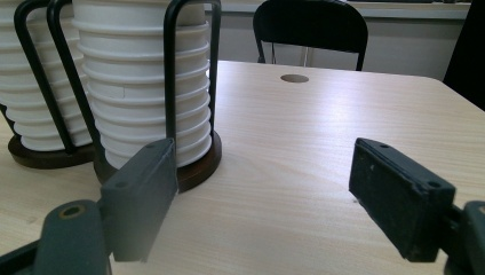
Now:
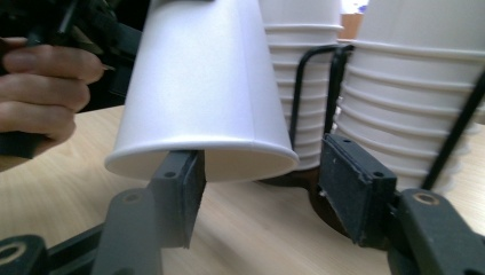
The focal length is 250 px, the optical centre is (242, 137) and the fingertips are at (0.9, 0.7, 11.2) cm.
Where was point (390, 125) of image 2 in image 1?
[119, 79]
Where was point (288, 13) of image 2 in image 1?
out of view
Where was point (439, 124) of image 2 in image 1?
[155, 69]
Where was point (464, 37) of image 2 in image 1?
out of view
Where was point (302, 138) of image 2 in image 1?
[67, 110]
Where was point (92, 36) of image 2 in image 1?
out of view
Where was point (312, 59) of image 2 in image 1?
[30, 14]
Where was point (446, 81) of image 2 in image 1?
[143, 26]
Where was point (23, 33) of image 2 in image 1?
out of view
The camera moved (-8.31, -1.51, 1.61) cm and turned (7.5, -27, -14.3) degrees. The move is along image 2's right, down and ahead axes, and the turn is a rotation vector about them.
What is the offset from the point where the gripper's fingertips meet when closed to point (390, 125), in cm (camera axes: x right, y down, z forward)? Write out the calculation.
In image 1: (119, 79)
Lens distortion: small
With the camera's turn undone = (119, 79) rotated by (-7.5, 27, 14.3) degrees = (258, 105)
Disparity in x = 258 − 390 = -132 px
Pixels from centre = 258 − 242 = 16 px
Depth = (focal length × move right − pixels from centre × move ahead) / disparity = (250 × (-8.31) − 16 × 1.61) / (-132) = (-2077.5 − 25.76) / (-132) = -2103.26 / (-132) = 15.9 cm
Right of the camera = (x − centre x) × depth / focal length = (390 − 242) × 15.9 / 250 = 9.4 cm
Down from the camera = (y − centre y) × depth / focal length = (125 − 137) × 15.9 / 250 = -0.8 cm
Offset = (right, down, depth) − fingertips = (9.4, -0.8, 15.9) − (0.9, 0.7, 11.2) = (8.5, -1.5, 4.7) cm
Between the fingers? no
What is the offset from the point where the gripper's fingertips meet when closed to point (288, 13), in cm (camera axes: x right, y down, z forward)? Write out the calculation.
In image 1: out of view, so can't triangulate
Estimated depth ≈ 19.2 cm
Right of the camera = (x − centre x) × depth / focal length = (288 − 242) × 19.2 / 250 = 3.5 cm
Down from the camera = (y − centre y) × depth / focal length = (13 − 137) × 19.2 / 250 = -9.5 cm
Offset = (right, down, depth) − fingertips = (3.5, -9.5, 19.2) − (0.9, 0.7, 11.2) = (2.6, -10.2, 8.0) cm
Between the fingers? no
